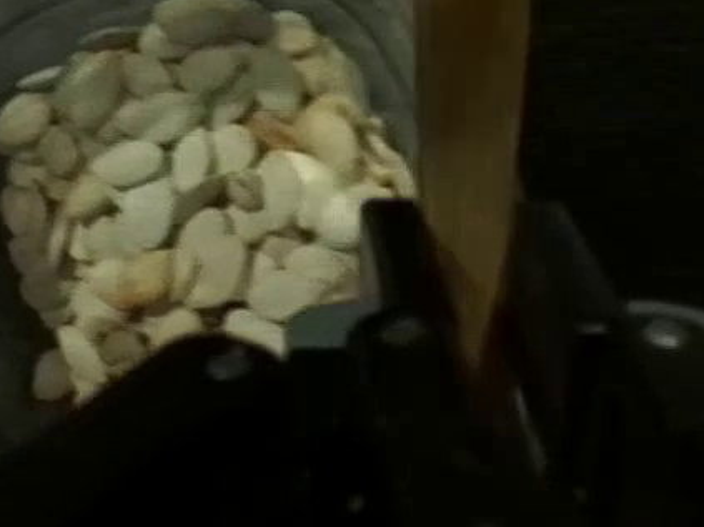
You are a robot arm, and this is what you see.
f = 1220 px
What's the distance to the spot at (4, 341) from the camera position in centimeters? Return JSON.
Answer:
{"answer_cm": 32.3}
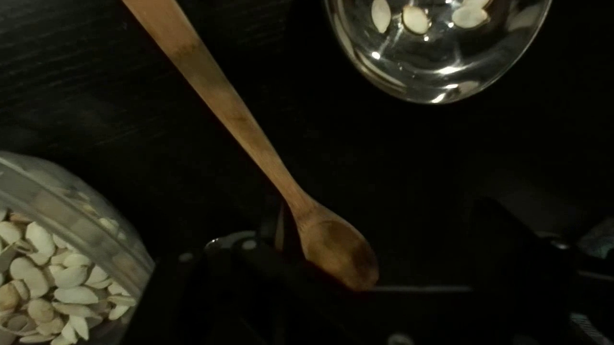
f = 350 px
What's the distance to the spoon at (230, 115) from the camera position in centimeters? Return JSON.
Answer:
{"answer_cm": 21.8}
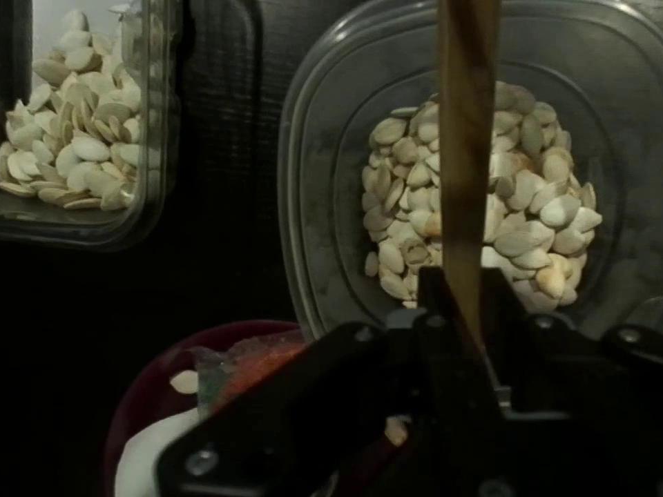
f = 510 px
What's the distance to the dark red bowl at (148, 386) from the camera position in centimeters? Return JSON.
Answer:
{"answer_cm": 29.7}
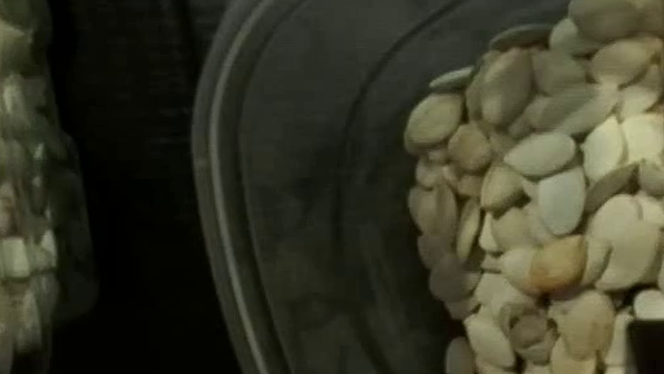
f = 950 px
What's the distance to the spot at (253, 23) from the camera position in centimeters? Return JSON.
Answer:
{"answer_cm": 21.0}
